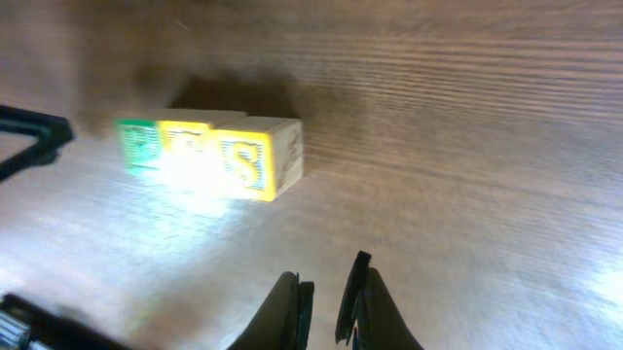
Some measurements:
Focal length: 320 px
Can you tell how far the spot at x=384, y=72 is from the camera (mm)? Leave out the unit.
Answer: 128
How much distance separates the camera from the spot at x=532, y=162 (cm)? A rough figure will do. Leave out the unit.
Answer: 12
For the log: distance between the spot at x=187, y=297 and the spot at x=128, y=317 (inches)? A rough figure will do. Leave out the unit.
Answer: 4
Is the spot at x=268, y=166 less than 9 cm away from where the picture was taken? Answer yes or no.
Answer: no
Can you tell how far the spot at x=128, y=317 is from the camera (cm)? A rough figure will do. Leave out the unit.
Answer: 29
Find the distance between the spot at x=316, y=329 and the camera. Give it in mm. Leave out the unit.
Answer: 196
